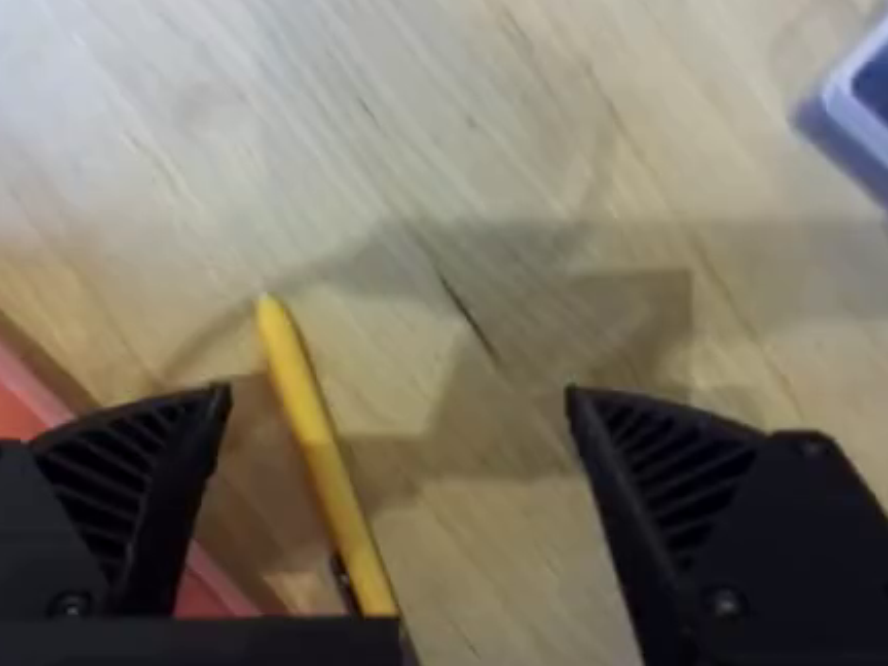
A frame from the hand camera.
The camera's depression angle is 85 degrees.
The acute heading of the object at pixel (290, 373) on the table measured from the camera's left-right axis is 70 degrees.
